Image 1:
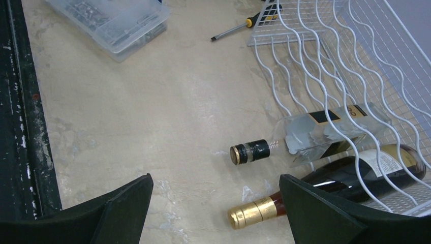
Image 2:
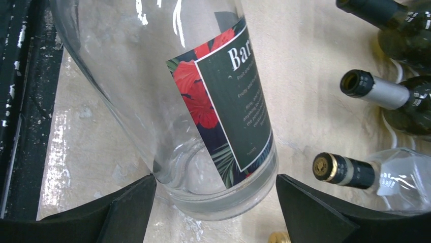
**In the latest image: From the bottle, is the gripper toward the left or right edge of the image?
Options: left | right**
left

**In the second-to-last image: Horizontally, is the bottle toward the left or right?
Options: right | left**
right

